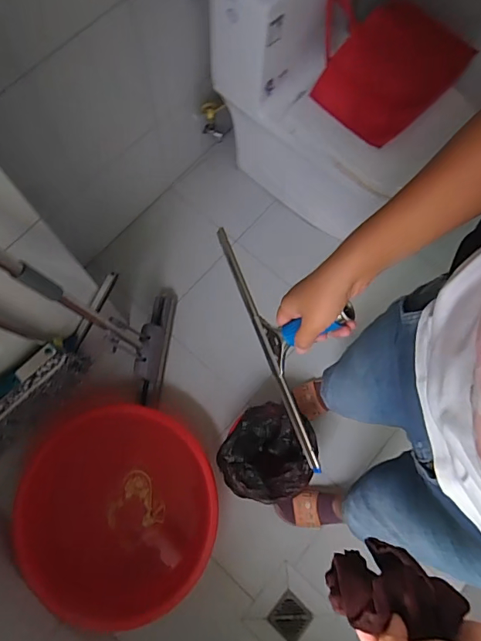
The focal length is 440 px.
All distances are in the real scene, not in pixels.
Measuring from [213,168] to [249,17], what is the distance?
0.69 metres

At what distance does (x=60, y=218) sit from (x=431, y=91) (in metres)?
1.13

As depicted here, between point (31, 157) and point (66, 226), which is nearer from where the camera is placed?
point (31, 157)

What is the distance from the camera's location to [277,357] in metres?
0.58

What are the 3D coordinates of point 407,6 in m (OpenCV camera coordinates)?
(0.402, -0.759, 1.032)

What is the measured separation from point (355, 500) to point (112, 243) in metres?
1.13

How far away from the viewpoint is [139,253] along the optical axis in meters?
1.56

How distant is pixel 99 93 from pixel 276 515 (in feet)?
4.35

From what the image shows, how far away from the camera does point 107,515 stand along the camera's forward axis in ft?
4.28

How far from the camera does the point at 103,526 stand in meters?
1.29

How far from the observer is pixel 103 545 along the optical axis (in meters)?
1.26

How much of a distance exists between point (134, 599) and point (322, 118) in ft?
4.62

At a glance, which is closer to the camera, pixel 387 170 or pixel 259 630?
pixel 387 170

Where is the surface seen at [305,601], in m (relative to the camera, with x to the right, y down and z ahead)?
(0.185, 0.815, 1.333)

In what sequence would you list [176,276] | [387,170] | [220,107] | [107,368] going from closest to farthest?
[387,170]
[107,368]
[220,107]
[176,276]

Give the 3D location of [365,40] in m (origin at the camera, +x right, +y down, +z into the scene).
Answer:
(0.303, -0.681, 1.037)

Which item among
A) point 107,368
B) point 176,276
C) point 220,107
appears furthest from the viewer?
point 176,276

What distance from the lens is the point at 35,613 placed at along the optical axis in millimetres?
1155

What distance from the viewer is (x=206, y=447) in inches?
51.92

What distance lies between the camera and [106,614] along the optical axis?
3.823 feet

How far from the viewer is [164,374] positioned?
1462 mm

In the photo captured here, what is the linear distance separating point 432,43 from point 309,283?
949 mm

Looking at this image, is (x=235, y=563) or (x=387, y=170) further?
(x=235, y=563)
